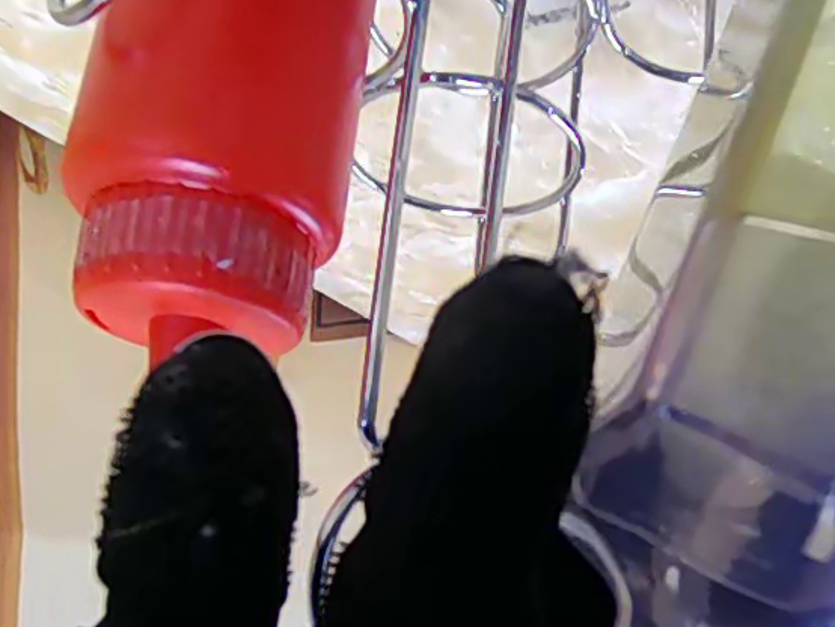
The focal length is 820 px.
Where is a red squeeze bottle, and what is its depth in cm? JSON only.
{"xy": [214, 127], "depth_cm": 12.5}
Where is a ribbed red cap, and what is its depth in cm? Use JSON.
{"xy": [193, 255], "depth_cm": 12.5}
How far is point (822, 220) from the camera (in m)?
0.090
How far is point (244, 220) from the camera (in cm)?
12.8
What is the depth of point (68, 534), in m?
0.349
